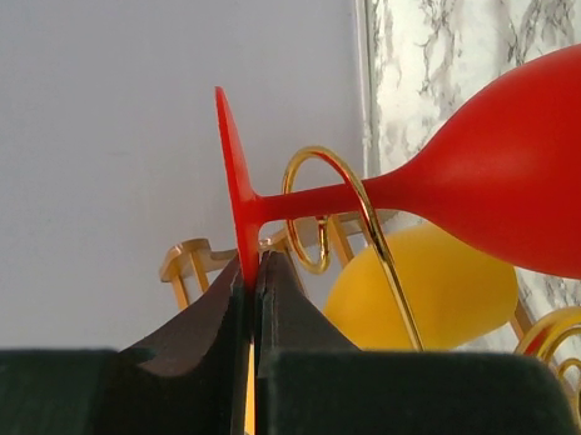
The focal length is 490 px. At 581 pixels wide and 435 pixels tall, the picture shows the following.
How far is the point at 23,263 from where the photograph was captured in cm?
50.2

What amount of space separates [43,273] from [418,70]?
0.471 metres

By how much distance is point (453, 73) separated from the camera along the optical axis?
52.0cm

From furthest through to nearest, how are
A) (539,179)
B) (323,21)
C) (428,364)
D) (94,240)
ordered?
1. (323,21)
2. (94,240)
3. (539,179)
4. (428,364)

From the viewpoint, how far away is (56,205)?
1.671ft

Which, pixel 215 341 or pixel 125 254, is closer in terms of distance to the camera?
pixel 215 341

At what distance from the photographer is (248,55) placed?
1.915ft

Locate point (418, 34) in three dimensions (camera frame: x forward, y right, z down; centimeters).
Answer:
(55.1, 14.6, -20.8)

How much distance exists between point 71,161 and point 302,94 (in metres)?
0.290

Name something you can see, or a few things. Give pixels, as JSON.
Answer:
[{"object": "red wine glass", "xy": [579, 165]}, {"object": "wine glass rack", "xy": [318, 203]}, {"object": "yellow glass", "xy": [428, 290]}]

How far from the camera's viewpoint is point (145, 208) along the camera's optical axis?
55.6 cm

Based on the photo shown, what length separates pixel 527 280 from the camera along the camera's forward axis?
49.5cm

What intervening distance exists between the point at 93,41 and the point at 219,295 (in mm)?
479

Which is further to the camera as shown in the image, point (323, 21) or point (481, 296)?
point (323, 21)

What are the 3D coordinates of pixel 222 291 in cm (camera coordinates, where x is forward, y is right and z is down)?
(10.8, -1.5, 1.6)

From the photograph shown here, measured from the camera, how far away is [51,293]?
52.1cm

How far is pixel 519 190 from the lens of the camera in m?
0.136

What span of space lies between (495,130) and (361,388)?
0.411ft
